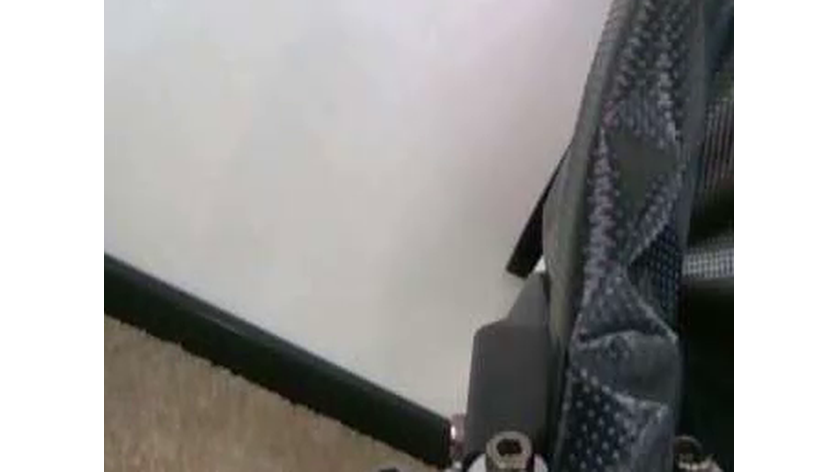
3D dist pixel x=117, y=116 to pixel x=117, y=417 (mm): 182
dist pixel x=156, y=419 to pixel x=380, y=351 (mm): 188
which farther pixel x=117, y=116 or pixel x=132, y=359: pixel x=132, y=359
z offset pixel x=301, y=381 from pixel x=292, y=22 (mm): 154
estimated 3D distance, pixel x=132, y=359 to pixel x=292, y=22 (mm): 276
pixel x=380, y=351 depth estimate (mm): 548
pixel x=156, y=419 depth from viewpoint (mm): 522
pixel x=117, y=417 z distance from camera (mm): 511
